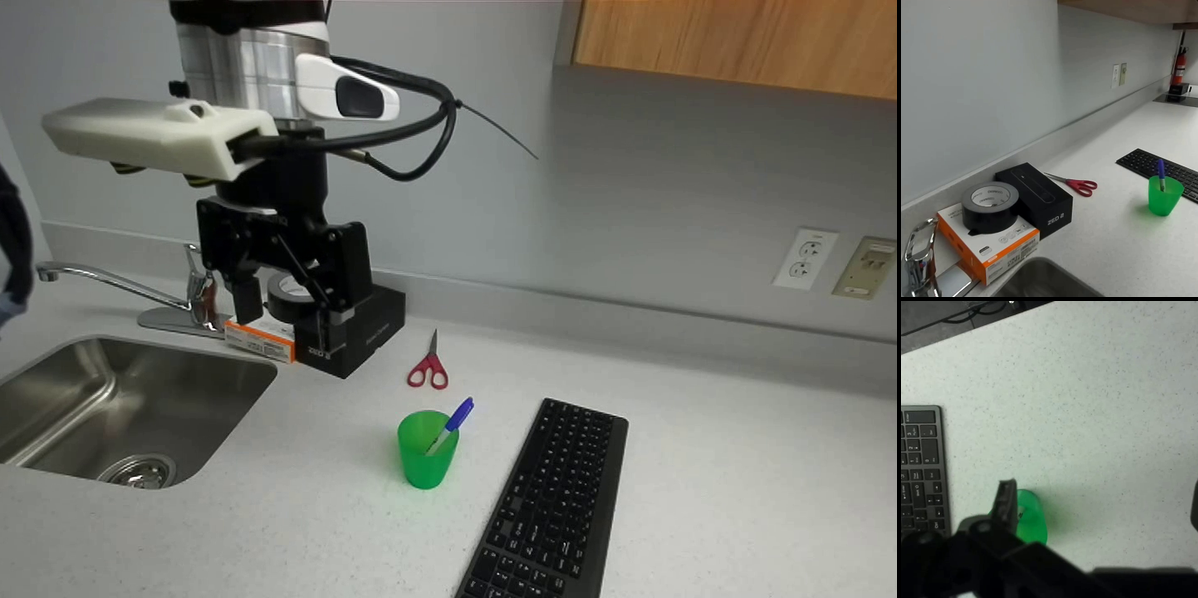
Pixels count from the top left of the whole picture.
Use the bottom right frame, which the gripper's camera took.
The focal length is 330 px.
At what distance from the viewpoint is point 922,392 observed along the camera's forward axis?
17.11 inches

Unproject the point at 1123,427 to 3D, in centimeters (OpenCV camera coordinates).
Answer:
(9.5, -2.9, 43.2)

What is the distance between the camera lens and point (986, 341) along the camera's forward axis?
1.360ft

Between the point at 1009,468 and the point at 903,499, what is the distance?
0.156m

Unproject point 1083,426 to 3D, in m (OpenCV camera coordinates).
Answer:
(0.043, -0.030, 0.434)

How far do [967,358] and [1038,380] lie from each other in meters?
0.095

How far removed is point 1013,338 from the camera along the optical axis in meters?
0.413

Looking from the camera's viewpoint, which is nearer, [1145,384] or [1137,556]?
[1145,384]

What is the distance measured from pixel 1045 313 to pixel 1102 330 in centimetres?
7.3

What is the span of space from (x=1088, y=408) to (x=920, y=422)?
0.720 feet

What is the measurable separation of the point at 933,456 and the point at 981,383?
0.388ft

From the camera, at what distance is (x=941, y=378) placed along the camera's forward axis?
42.9cm

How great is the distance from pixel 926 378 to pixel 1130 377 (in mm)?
261

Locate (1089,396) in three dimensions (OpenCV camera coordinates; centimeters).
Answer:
(5.0, -6.8, 42.5)

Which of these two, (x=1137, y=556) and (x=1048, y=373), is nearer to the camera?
(x=1048, y=373)

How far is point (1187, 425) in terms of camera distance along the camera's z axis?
42.8cm

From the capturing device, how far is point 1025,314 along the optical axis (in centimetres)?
40.5

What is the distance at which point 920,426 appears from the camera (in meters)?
0.435

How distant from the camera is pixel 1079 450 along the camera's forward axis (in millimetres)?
442

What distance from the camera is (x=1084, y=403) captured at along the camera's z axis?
42.7 centimetres
